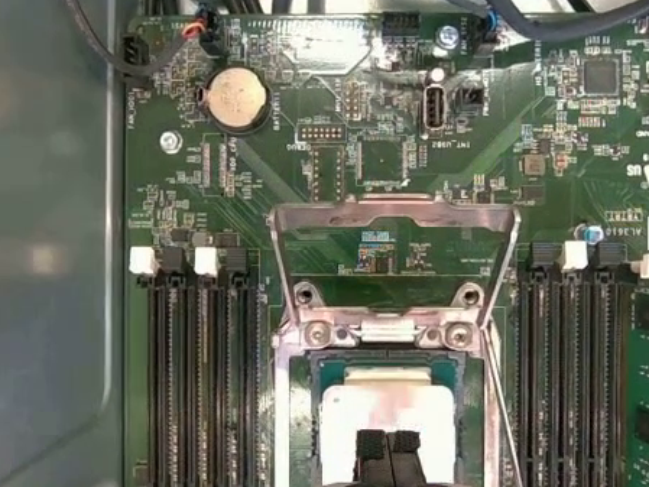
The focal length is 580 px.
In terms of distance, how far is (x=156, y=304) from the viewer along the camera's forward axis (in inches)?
7.75

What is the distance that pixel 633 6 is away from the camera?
178 millimetres

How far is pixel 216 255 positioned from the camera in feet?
0.592

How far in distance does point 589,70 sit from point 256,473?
0.579 ft

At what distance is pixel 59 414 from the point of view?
16.6cm

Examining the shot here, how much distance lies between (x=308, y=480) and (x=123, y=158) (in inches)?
4.98

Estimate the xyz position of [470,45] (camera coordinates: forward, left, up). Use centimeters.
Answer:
(19.0, -4.9, 6.7)

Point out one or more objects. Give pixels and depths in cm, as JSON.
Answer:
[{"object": "socket", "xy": [294, 415], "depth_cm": 19.4}]

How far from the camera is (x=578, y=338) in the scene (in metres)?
0.186

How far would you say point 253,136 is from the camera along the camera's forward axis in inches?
7.73

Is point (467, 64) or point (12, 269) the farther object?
point (467, 64)

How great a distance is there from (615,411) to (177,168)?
0.548ft

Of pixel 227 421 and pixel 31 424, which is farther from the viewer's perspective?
pixel 227 421

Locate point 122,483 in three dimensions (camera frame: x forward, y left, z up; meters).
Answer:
(0.202, 0.070, -0.083)

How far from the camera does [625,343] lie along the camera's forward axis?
0.181m

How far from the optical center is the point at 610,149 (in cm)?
18.7

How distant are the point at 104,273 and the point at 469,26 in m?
0.147
